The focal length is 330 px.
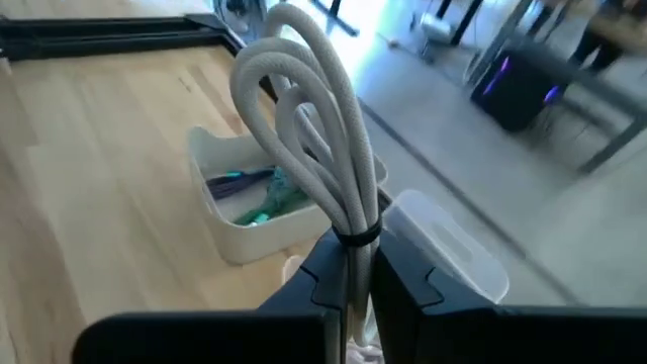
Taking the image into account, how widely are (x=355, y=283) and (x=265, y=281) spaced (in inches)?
10.60

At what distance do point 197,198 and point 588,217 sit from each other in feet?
8.413

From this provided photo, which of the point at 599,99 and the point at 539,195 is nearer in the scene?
the point at 539,195

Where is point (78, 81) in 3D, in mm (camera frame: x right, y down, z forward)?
(-348, -139, 446)

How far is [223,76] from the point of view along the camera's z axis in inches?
21.67

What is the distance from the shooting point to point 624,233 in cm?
212.8

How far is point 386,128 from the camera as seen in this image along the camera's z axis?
7.056ft

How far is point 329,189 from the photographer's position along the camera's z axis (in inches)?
3.32

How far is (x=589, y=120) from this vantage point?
2602mm

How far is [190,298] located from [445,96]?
2.748m

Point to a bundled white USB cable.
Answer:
(308, 121)

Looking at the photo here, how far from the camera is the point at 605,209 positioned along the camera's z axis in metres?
2.246

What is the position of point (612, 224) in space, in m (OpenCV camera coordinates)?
(1.870, 0.285, 2.152)

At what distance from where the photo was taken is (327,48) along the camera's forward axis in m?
0.071

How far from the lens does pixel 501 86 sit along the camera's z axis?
2.588m

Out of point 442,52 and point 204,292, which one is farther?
point 442,52

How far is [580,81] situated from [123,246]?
9.694 feet

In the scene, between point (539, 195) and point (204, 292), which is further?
point (539, 195)
